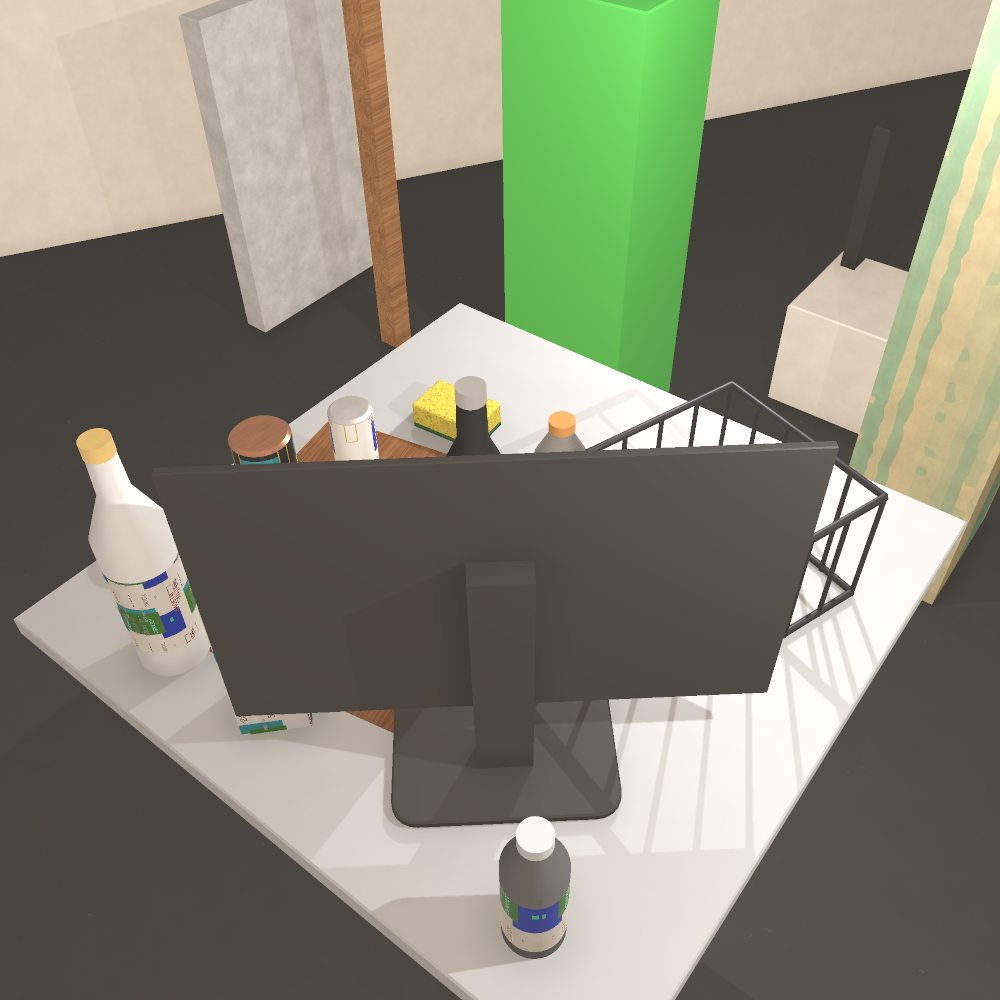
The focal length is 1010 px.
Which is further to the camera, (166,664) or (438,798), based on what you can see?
(166,664)

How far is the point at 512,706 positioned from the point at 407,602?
0.149 meters

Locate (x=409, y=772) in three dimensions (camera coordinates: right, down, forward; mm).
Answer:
(-88, 264, 976)

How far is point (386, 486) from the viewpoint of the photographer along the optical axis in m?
0.746

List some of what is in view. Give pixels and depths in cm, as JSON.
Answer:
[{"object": "bottle", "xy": [534, 889], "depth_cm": 77.5}]

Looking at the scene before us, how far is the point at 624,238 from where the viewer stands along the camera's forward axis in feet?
6.747

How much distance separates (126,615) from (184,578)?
6.7cm

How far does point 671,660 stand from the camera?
0.913 metres

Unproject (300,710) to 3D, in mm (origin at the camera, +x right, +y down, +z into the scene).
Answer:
(-187, 197, 943)

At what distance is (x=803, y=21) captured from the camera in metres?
3.719

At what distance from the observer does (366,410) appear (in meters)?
1.177

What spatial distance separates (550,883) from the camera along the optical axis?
2.548 ft

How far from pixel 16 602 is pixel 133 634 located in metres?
1.325

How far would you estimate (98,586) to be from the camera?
3.828 feet

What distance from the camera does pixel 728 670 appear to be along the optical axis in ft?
3.042

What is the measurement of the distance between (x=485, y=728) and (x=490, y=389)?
24.05 inches

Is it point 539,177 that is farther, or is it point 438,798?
point 539,177

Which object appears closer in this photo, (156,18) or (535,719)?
(535,719)
